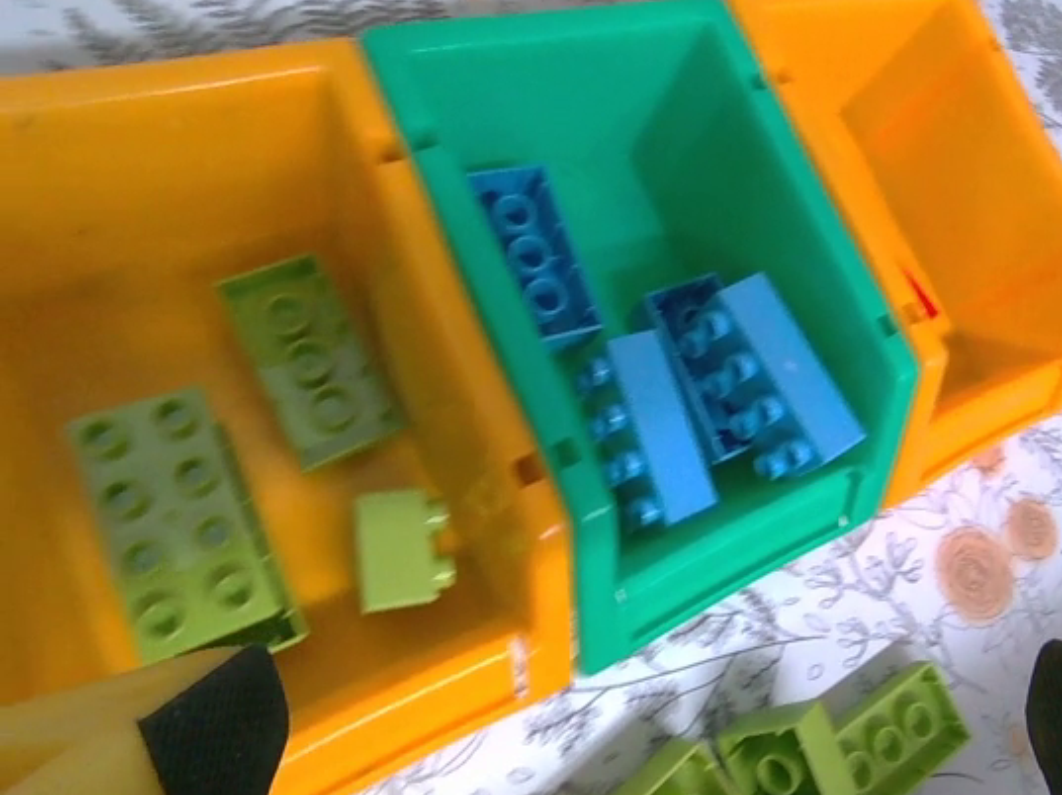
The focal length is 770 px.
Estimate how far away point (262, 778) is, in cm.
9.0
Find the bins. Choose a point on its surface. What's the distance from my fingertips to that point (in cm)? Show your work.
Where the fingertips would meet: at (654, 680), depth ≈ 9.4 cm
Bins: at (673, 586), depth ≈ 22.6 cm
Forward = object depth - fingertip depth = 22.6 - 9.4 = 13.2 cm
Right of the fingertips ≈ 0.8 cm
Down from the fingertips ≈ 2.1 cm
Total distance = √(forward² + right² + down²) = √(13.2² + 0.8² + 2.1²) = 13.4 cm
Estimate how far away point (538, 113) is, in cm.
25.3
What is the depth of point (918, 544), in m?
0.31
